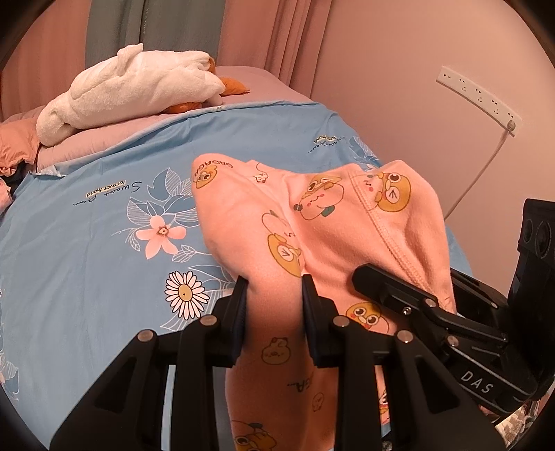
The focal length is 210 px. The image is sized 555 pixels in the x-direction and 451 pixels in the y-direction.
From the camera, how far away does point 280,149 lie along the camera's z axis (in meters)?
0.53

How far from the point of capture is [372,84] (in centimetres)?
88.4

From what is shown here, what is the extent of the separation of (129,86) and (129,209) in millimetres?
319

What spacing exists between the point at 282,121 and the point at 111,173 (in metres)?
0.47

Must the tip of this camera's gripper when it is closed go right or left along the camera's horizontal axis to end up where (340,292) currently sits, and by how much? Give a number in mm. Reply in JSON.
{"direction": "right", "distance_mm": 37}

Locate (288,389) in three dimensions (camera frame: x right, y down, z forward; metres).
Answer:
(0.005, 0.076, 0.079)

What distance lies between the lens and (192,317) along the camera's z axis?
233mm

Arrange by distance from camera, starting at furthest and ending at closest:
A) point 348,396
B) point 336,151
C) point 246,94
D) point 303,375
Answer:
point 246,94
point 336,151
point 303,375
point 348,396

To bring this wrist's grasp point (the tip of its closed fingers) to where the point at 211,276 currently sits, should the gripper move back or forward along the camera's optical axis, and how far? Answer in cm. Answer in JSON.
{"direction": "forward", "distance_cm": 14.7}

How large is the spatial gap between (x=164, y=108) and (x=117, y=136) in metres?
0.16

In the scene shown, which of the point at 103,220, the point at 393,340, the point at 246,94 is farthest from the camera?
the point at 246,94

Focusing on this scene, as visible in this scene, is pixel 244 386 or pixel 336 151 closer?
pixel 244 386

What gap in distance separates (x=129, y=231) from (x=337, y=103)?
133.2cm

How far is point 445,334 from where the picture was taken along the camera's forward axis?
0.06 meters

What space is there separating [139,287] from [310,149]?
0.51 meters

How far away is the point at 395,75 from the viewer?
0.73 metres

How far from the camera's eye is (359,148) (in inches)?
24.11

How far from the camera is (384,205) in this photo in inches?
4.73

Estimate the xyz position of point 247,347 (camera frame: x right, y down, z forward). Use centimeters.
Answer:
(-1.4, 5.4, 8.4)

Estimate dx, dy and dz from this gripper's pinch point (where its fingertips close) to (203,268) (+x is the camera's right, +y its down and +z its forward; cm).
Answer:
(-10.4, 2.4, 15.2)

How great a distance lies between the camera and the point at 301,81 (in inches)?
48.09

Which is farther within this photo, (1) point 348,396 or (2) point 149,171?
(2) point 149,171

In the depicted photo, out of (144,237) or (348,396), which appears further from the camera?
(144,237)

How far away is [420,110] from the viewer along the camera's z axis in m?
0.70

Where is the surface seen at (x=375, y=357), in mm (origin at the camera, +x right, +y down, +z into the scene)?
(36, 48, 61)

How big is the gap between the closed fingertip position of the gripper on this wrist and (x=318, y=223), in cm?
4.6

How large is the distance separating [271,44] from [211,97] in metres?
0.88
